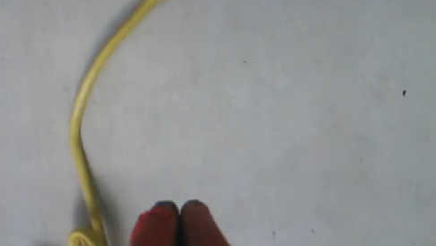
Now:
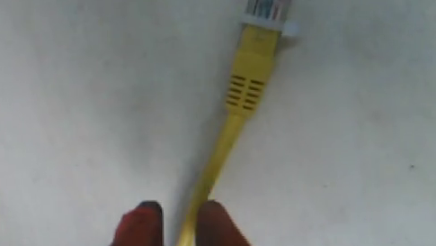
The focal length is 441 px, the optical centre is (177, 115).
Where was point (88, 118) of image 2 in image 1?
out of view
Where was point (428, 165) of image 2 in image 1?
[253, 61]
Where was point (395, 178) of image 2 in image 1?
[233, 65]
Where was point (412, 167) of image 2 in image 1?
[244, 60]
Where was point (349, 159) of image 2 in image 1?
[210, 47]
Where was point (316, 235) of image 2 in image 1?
[178, 88]
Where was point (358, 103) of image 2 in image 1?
[226, 13]
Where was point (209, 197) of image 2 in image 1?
[118, 49]
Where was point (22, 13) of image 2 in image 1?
out of view
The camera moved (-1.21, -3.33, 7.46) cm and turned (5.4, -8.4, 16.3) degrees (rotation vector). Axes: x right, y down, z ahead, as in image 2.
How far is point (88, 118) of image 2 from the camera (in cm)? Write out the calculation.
In image 1: out of view, so can't triangulate
Depth ≈ 15.0 cm
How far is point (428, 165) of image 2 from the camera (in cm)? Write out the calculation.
In image 1: (253, 61)
Lens distortion: small
With the camera's turn undone = (253, 61) rotated by (-5.4, 8.4, -16.3) degrees = (307, 72)
Shift in x = 307 − 428 = -121 px
Pixels from centre = 307 − 177 = 130 px
Depth = (focal length × move right − pixels from centre × move ahead) ÷ shift = (441 × (-1.21) − 130 × 7.46) ÷ (-121) = (-533.61 − 969.8) ÷ (-121) = -1503.41 ÷ (-121) = 12.4 cm
